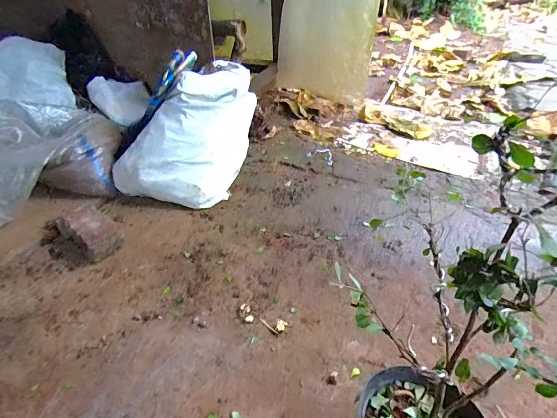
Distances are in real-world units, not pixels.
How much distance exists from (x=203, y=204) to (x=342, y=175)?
1.684ft

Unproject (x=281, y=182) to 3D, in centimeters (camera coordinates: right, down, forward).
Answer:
(0.9, -9.5, 126.3)

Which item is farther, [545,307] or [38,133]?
[38,133]

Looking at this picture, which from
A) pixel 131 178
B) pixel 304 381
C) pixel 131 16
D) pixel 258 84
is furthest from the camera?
pixel 258 84

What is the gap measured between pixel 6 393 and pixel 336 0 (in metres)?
1.619

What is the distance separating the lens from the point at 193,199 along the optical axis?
44.21 inches

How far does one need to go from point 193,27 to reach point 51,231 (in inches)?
34.73

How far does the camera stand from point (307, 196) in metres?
1.206

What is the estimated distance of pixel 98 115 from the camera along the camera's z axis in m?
1.396

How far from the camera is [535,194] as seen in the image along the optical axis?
4.130ft

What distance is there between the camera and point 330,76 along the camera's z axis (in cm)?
164.2

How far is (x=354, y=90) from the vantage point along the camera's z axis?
5.373 feet

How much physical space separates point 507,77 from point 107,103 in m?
2.313

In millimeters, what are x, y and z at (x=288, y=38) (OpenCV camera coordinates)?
(44, -789, 1648)

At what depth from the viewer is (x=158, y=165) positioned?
1129 millimetres

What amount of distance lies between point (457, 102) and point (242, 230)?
156.4cm

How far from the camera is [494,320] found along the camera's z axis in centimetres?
37.4

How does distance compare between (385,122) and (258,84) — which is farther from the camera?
(258,84)

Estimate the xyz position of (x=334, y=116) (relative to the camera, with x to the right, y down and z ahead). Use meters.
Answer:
(0.283, -0.473, 1.836)

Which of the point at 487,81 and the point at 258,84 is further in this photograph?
the point at 487,81

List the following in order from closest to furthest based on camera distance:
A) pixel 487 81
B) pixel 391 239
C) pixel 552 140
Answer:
pixel 391 239
pixel 552 140
pixel 487 81

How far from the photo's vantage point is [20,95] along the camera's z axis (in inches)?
49.21

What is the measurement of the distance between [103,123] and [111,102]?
95 millimetres
